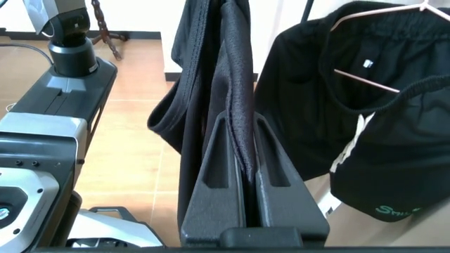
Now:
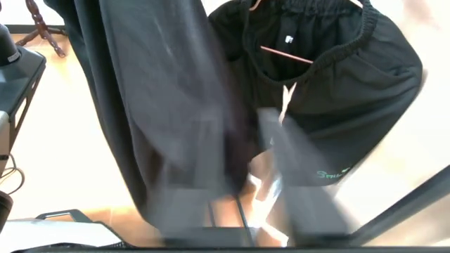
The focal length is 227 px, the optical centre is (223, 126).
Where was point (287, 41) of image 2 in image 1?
[365, 65]
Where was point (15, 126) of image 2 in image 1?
[91, 132]
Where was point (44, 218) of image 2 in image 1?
[96, 211]
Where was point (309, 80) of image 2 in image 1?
[389, 110]
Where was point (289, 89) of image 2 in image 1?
[365, 118]
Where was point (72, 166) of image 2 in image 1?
[121, 163]
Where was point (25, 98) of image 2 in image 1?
[99, 106]
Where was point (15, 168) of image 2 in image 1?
hidden
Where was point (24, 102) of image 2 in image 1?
[98, 111]
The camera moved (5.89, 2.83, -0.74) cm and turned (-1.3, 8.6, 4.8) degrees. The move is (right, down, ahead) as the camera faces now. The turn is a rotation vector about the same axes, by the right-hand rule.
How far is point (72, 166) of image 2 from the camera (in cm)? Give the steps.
Match in image 1: (121, 163)
Lens distortion: small
With the camera's turn undone = (121, 163) rotated by (1.3, -8.6, -4.8) degrees = (81, 171)
Shift in x = 81 - 72 = 9 px, too small to triangulate
Estimated depth ≈ 123.3 cm
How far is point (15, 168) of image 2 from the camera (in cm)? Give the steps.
Match in image 1: hidden, so can't triangulate
Estimated depth ≈ 117.3 cm
